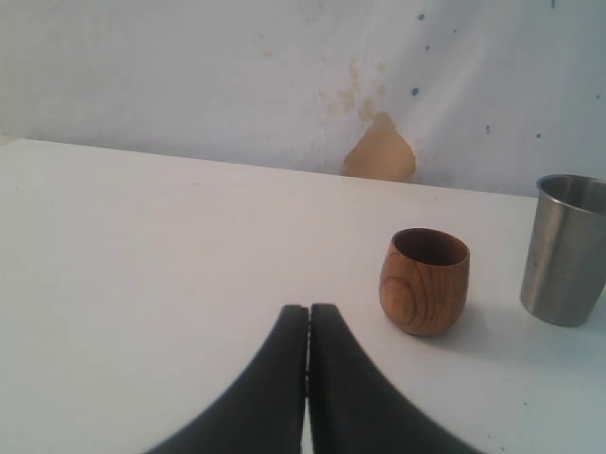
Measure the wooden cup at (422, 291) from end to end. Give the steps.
Actual span ~ 9.4 cm
Endpoints: (417, 333), (430, 230)
Apparent span = sqrt((430 - 417)**2 + (333 - 230)**2) = 104 px
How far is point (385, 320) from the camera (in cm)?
42.8
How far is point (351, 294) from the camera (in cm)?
46.2
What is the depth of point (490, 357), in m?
0.391
